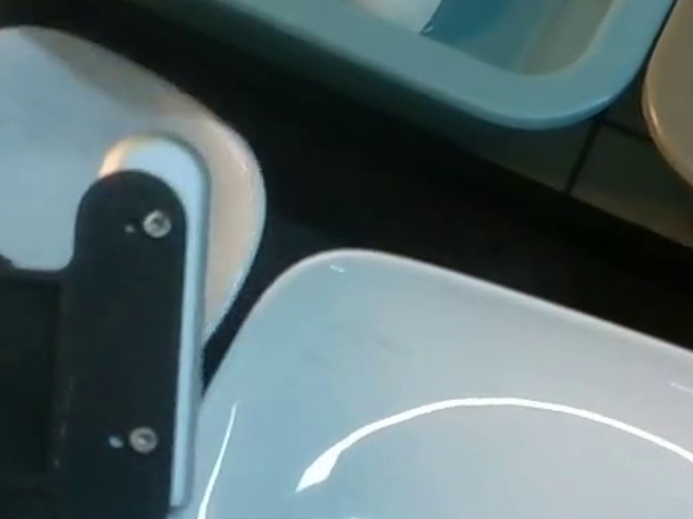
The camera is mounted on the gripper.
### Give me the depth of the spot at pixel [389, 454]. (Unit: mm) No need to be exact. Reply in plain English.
Maybe 432 mm.

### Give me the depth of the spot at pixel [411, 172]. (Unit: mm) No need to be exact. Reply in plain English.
Maybe 469 mm.

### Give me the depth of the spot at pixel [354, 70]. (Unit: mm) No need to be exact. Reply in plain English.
Maybe 409 mm.

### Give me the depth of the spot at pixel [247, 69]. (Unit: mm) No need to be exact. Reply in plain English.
Maybe 476 mm.

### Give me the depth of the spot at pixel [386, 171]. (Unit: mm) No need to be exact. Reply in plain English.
Maybe 469 mm.

